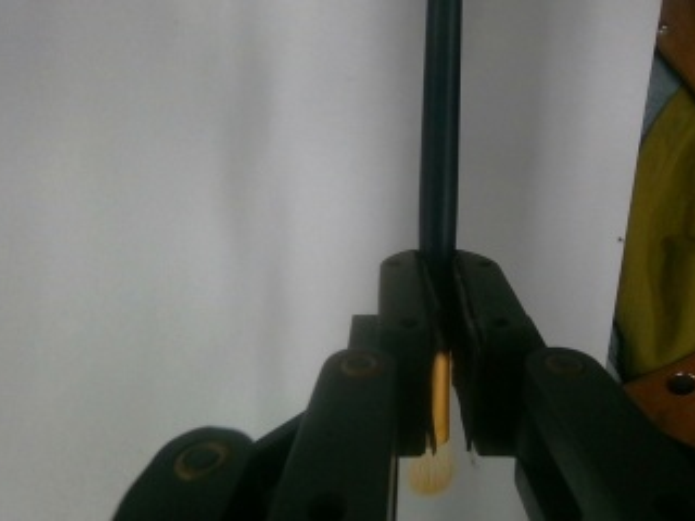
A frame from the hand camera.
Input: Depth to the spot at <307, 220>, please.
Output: It's roughly 0.171 m from the lens.
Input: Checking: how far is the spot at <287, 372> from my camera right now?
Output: About 0.172 m from the camera.
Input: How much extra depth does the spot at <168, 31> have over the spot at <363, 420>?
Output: Depth difference is 0.105 m.
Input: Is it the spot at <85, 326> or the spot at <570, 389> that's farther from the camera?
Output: The spot at <85, 326> is further away.
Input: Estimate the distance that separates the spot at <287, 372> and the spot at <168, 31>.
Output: Around 0.125 m, point to point.
